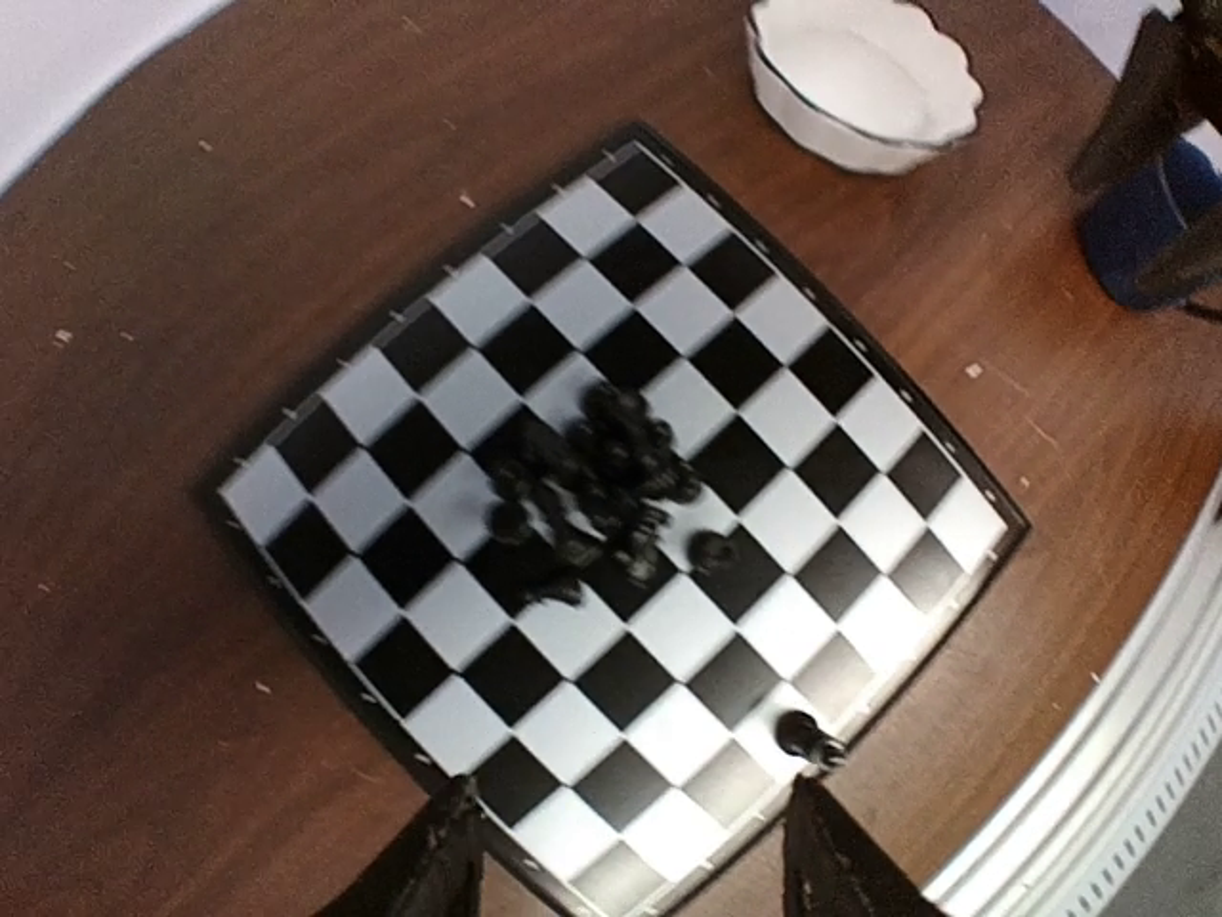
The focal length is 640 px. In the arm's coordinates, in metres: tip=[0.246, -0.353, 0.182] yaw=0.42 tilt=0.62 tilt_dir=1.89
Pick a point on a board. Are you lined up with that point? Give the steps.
Board: pixel (613, 721)
Going straight down, the gripper lands at: (604, 687)
Offset right in the image: about 0.004 m
Offset up in the image: about -0.014 m
Image right, in the arm's axes = (cos(yaw), sin(yaw)) = (cos(0.42), sin(0.42)) = (0.913, 0.408)
Image up, in the arm's axes = (-sin(yaw), cos(yaw)) = (-0.408, 0.913)
Move = offset right * image right + offset up * image up = 0.004 * (0.913, 0.408) + (-0.014) * (-0.408, 0.913) = (0.009, -0.011) m
New position = tip + move = (0.246, -0.353) + (0.009, -0.011) = (0.255, -0.364) m
Distance to move = sqrt(0.009^2 + (-0.011)^2) = 0.014 m
Lined up (within 0.02 m)? 0.014 < 0.02, so yes
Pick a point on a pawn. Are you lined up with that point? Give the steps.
Pawn: pixel (799, 736)
Going straight down, the gripper lands at: (604, 687)
Offset right in the image: about 0.077 m
Offset up in the image: about -0.020 m
Image right, in the arm's axes = (cos(yaw), sin(yaw)) = (cos(0.42), sin(0.42)) = (0.913, 0.408)
Image up, in the arm's axes = (-sin(yaw), cos(yaw)) = (-0.408, 0.913)
Move = offset right * image right + offset up * image up = 0.077 * (0.913, 0.408) + (-0.020) * (-0.408, 0.913) = (0.078, 0.013) m
New position = tip + move = (0.246, -0.353) + (0.078, 0.013) = (0.324, -0.340) m
Distance to move = sqrt(0.078^2 + 0.013^2) = 0.079 m
Lined up (within 0.02 m)? 0.079 >= 0.02, so no
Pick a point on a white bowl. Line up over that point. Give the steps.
White bowl: pixel (860, 77)
Going straight down, the gripper lands at: (604, 687)
Offset right in the image: about 0.145 m
Offset up in the image: about 0.332 m
Image right, in the arm's axes = (cos(yaw), sin(yaw)) = (cos(0.42), sin(0.42)) = (0.913, 0.408)
Image up, in the arm's axes = (-sin(yaw), cos(yaw)) = (-0.408, 0.913)
Move = offset right * image right + offset up * image up = 0.145 * (0.913, 0.408) + 0.332 * (-0.408, 0.913) = (-0.003, 0.362) m
New position = tip + move = (0.246, -0.353) + (-0.003, 0.362) = (0.243, 0.009) m
Distance to move = sqrt((-0.003)^2 + 0.362^2) = 0.362 m
Lined up before moving (within 0.02 m)? 0.362 >= 0.02, so no
